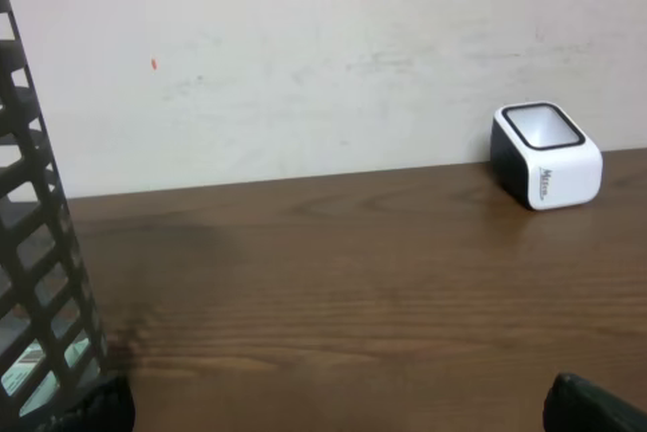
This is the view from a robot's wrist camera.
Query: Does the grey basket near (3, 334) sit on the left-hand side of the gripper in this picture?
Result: yep
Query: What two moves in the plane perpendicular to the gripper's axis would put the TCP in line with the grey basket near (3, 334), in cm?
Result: left: 14.7 / down: 4.9
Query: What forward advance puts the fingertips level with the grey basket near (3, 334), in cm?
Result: 8.3
